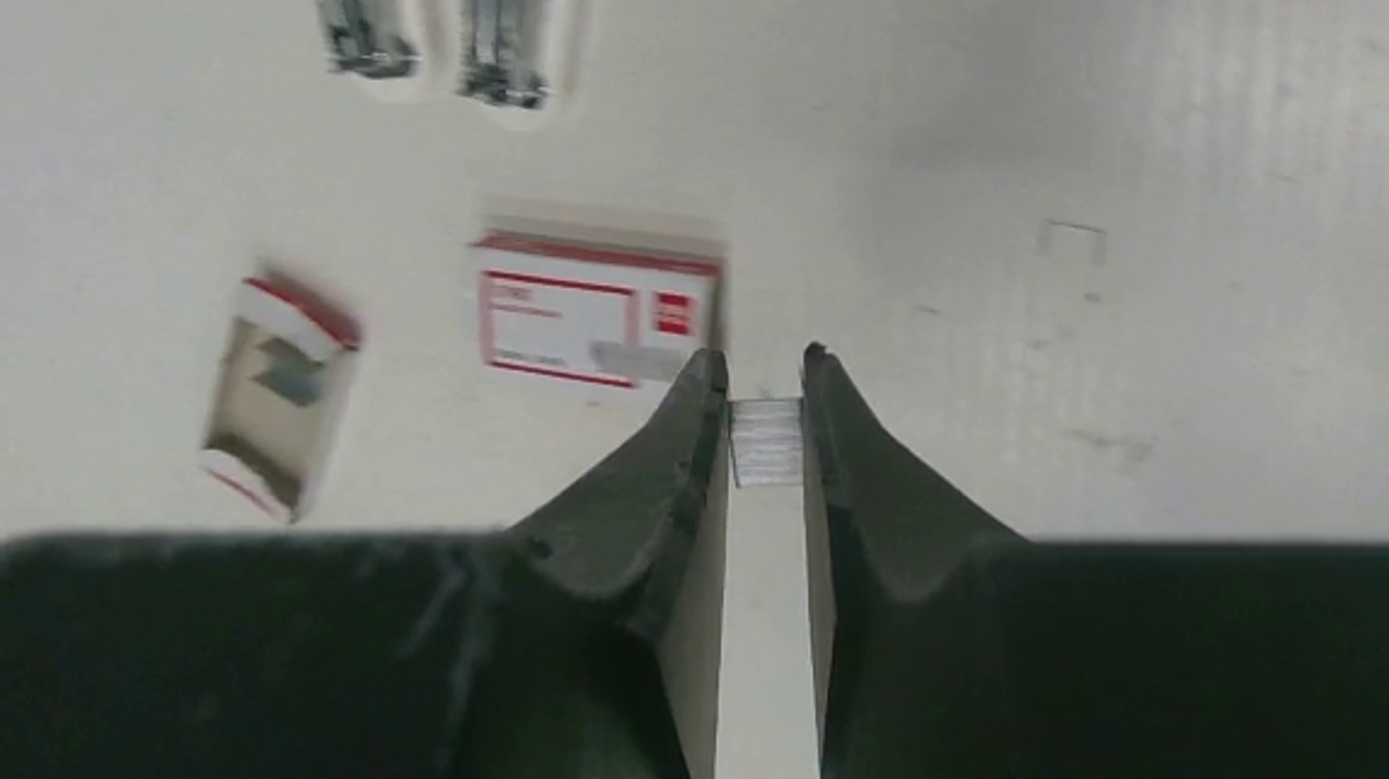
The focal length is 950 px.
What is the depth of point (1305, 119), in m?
0.19
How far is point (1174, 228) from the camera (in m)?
0.20
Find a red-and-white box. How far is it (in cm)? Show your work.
Position in the image: (598, 320)
Opposite edges: (583, 390), (600, 246)
Apparent span = sqrt((600 - 583)**2 + (390 - 246)**2) = 145 px
Real span ~ 3.8 cm
Distance = focal length * real span / apparent span = 950 * 3.8 / 145 = 24.9 cm
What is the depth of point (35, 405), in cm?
33.6
